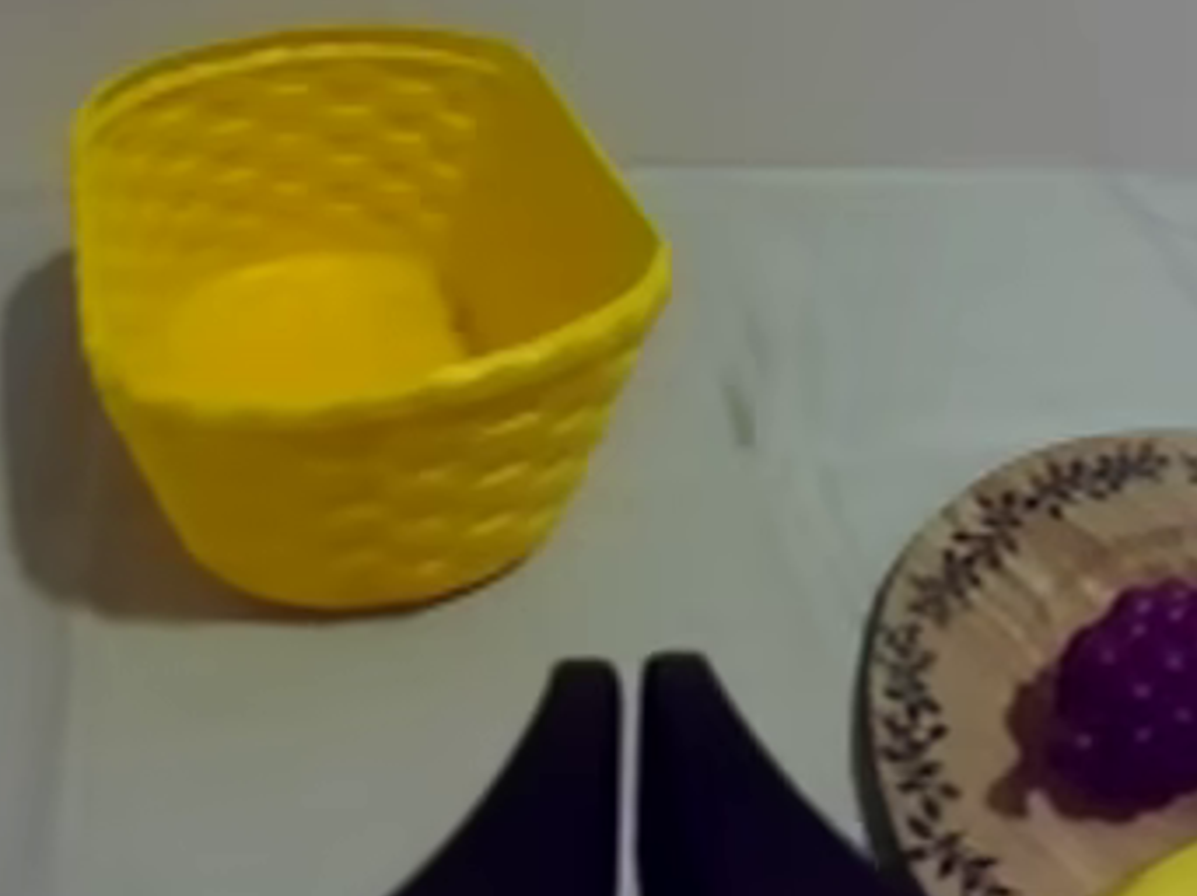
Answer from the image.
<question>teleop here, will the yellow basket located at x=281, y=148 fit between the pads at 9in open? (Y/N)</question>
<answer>Y</answer>
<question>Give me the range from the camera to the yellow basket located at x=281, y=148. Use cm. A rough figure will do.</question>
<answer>roughly 57cm</answer>
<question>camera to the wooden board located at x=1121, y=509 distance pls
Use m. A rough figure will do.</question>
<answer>roughly 0.53m</answer>
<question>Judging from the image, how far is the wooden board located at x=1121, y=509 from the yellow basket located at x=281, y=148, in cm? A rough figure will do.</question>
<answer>roughly 39cm</answer>
